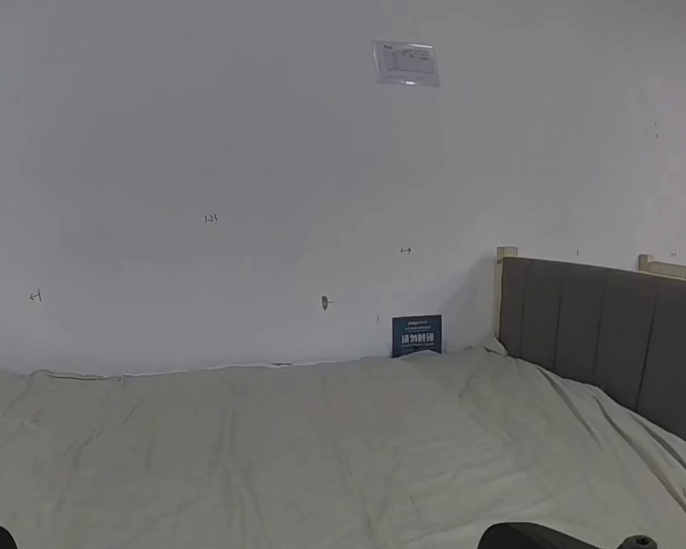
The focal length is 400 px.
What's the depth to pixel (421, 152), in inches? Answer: Close to 51.0 inches.
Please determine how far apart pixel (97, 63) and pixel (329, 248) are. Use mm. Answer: That's roughly 996 millimeters.
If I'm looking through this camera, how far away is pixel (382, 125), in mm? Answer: The depth is 1263 millimeters.
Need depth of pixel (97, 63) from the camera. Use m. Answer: 1.052 meters, roughly.
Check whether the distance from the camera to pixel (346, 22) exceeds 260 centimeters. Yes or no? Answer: No.
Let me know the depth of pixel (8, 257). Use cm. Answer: 103.1 centimeters, roughly.
